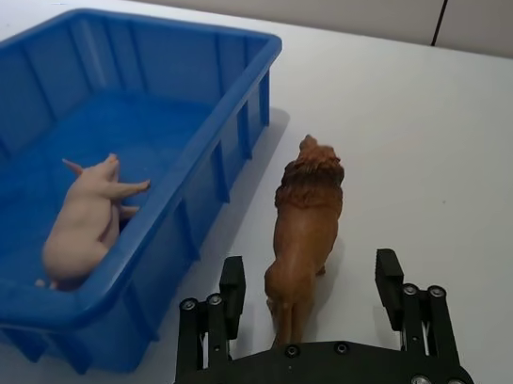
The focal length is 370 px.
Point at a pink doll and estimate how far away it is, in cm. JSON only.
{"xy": [79, 226], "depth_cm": 18.3}
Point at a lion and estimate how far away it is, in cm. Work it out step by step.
Pixel: (305, 217)
Edge pixels: (274, 237), (333, 245)
Size in the image = √((333 - 274)² + (245 - 237)²) = 60 px
Actual size ≈ 2.8 cm
Distance = focal length × actual size / size in the image = 370 × 2.8 / 60 = 17.3 cm
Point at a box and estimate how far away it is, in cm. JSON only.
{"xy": [226, 147], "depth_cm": 22.6}
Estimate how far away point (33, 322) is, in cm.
11.6
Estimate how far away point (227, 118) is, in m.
0.204
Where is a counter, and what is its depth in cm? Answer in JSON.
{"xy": [471, 151], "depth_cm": 31.2}
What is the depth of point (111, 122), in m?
0.302
